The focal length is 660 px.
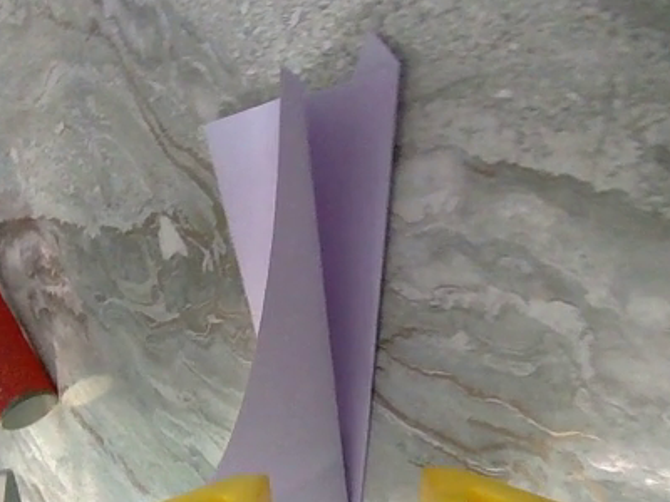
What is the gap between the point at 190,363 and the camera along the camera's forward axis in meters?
0.270

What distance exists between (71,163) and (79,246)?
0.147 feet

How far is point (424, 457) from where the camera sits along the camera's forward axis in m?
0.176

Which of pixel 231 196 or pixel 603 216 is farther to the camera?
pixel 231 196

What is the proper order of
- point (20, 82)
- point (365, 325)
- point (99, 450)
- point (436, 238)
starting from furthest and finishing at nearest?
point (99, 450) → point (20, 82) → point (365, 325) → point (436, 238)

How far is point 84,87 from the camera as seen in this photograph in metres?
0.284

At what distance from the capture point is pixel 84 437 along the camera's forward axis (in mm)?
410

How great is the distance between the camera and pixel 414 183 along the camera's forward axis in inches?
6.13

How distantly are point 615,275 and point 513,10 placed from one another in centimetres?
5.4

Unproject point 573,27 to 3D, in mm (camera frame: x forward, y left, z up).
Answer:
(118, -43, 41)

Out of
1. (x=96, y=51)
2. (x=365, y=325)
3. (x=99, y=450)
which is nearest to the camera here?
(x=365, y=325)

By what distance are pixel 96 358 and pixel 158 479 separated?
0.075m

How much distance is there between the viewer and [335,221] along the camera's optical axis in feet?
0.587

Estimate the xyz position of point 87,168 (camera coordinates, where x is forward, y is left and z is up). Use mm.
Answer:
(302, 114, 38)

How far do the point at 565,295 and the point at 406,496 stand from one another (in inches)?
3.36

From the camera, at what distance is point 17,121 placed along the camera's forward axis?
361mm

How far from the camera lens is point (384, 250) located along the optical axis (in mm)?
168

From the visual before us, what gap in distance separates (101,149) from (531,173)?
0.211 meters

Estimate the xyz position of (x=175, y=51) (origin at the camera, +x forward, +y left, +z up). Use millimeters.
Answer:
(221, 54, 68)

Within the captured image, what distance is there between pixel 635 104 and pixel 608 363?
0.050 m

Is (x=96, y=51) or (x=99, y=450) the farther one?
(x=99, y=450)

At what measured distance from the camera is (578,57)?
11.9cm

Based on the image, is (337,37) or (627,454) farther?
(337,37)
